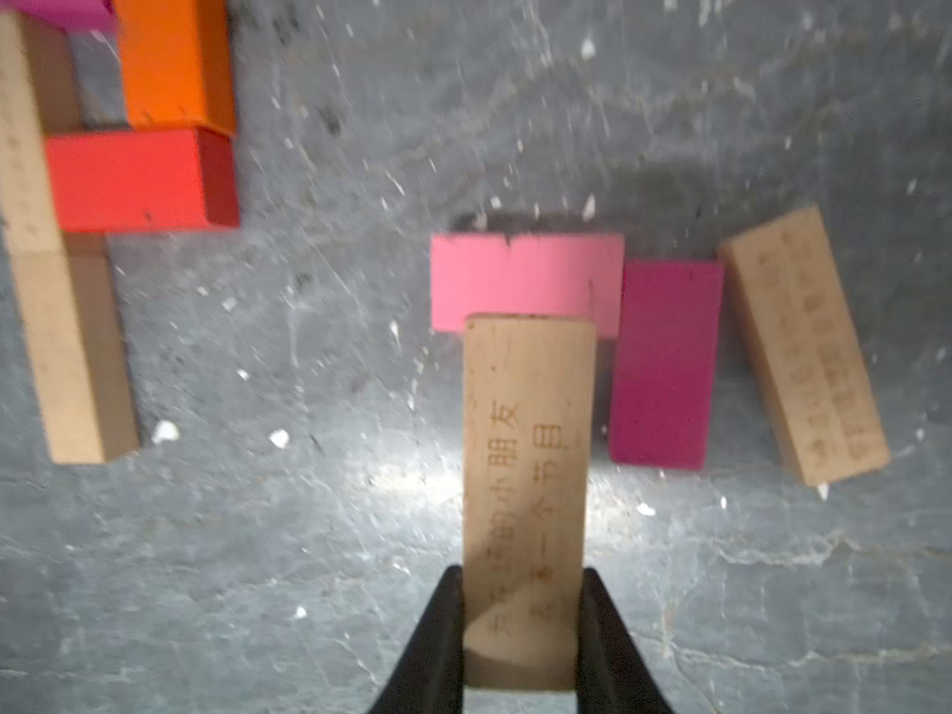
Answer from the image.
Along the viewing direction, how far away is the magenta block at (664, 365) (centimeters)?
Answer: Somewhere near 12.3 cm.
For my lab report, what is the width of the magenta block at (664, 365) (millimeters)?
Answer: Approximately 31 mm.
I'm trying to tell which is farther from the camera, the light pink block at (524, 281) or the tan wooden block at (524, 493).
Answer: That would be the light pink block.
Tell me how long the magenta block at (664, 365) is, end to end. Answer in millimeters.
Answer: Around 60 mm long.
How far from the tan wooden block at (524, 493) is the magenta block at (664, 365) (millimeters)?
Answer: Straight line: 67 mm.
